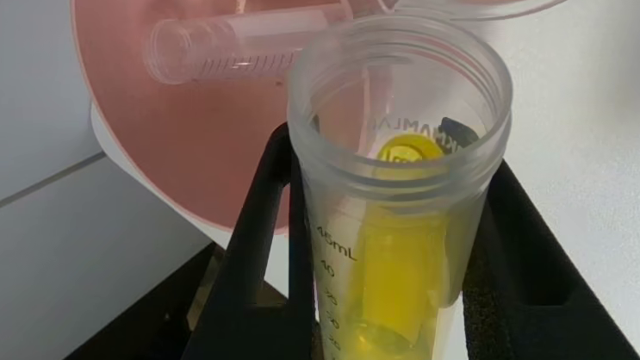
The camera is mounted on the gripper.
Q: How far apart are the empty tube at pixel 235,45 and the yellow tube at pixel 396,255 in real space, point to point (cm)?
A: ~19 centimetres
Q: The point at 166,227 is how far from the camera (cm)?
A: ~70 centimetres
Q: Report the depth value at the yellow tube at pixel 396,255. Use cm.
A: ~10 centimetres
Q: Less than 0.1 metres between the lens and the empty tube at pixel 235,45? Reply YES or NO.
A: NO
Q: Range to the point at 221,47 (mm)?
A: ~264 millimetres
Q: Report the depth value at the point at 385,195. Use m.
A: ~0.09 metres
